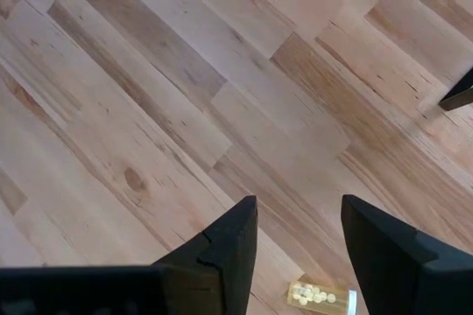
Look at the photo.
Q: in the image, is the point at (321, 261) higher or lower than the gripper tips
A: Lower
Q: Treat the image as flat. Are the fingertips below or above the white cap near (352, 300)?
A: Above
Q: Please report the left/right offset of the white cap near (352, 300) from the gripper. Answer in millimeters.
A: 63 millimeters right
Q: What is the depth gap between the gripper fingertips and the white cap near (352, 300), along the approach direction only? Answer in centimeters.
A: Roughly 11.5 centimeters
